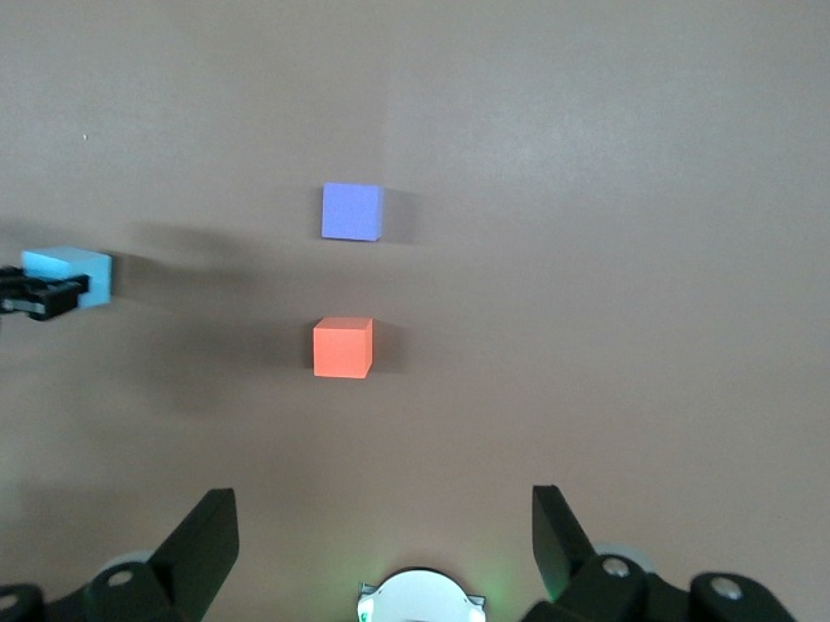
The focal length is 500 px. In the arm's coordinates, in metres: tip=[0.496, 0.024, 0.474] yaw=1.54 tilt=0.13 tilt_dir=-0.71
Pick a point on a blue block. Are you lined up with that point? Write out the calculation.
Blue block: at (353, 207)
Going straight down, the gripper lands at: (437, 278)
Offset right in the image ≈ -0.091 m
Offset up in the image ≈ 0.088 m
Image right, in the arm's axes = (cos(yaw), sin(yaw)) = (cos(1.54), sin(1.54)) = (0.031, 1.000)
Image up, in the arm's axes = (-sin(yaw), cos(yaw)) = (-1.000, 0.031)
Move = offset right × image right + offset up × image up = -0.091 × (0.031, 1.000) + 0.088 × (-1.000, 0.031) = (-0.091, -0.088) m
New position = tip + move = (0.496, 0.024) + (-0.091, -0.088) = (0.405, -0.064) m
Distance to move = √((-0.091)² + (-0.088)²) = 0.127 m
Lined up (within 0.02 m)? 0.127 ≥ 0.02, so no
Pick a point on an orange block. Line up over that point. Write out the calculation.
Orange block: at (341, 337)
Going straight down, the gripper lands at: (437, 278)
Offset right in the image ≈ -0.110 m
Offset up in the image ≈ -0.061 m
Image right, in the arm's axes = (cos(yaw), sin(yaw)) = (cos(1.54), sin(1.54)) = (0.031, 1.000)
Image up, in the arm's axes = (-sin(yaw), cos(yaw)) = (-1.000, 0.031)
Move = offset right × image right + offset up × image up = -0.110 × (0.031, 1.000) + (-0.061) × (-1.000, 0.031) = (0.058, -0.112) m
New position = tip + move = (0.496, 0.024) + (0.058, -0.112) = (0.554, -0.088) m
Distance to move = √(0.058² + (-0.112)²) = 0.126 m
Lined up before the move (within 0.02 m)? 0.126 ≥ 0.02, so no
